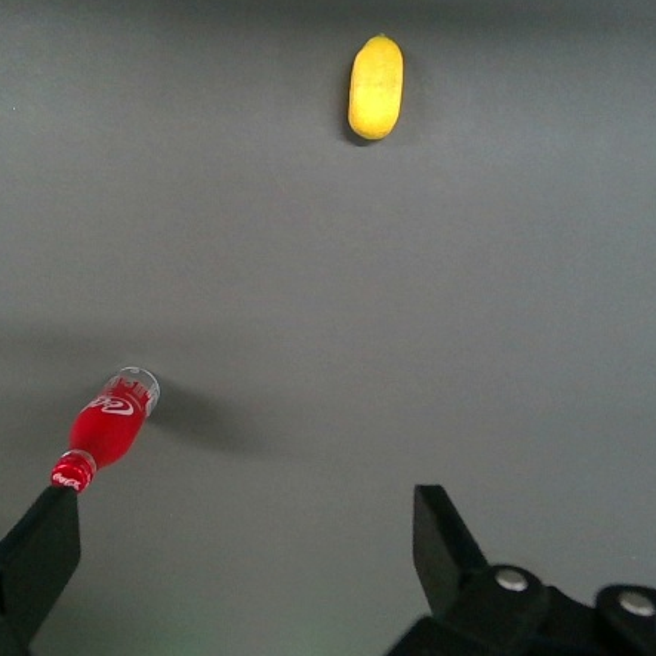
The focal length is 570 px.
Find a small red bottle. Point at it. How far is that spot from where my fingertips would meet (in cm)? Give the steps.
Where the fingertips would meet: pixel (239, 497), depth ≈ 15.5 cm
Small red bottle: pixel (105, 430), depth ≈ 46.9 cm
Forward = object depth - fingertip depth = 46.9 - 15.5 = 31.4 cm
Right of the fingertips ≈ -13.0 cm
Down from the fingertips ≈ 5.3 cm
Straight-line distance = √(forward² + right² + down²) = √(31.4² + (-13.0)² + 5.3²) = 34.4 cm
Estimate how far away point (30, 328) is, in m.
0.587
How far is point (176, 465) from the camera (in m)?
0.618
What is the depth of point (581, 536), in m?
0.638
